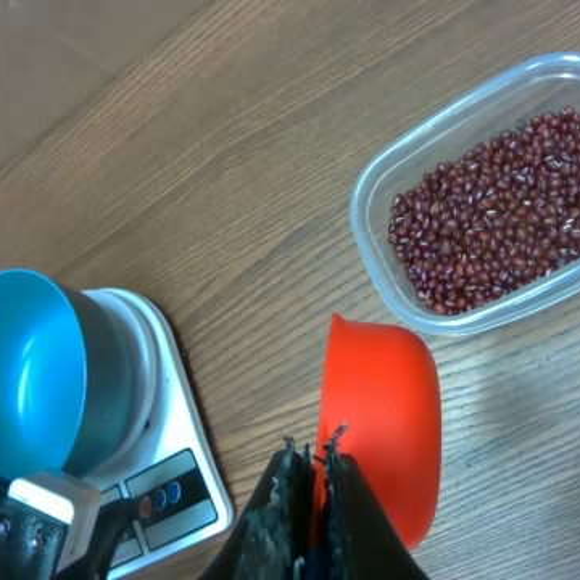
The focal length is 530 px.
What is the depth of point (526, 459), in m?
0.307
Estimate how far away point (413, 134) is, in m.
0.294
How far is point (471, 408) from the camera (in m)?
0.325
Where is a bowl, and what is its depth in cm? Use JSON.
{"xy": [559, 79], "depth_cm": 27.8}
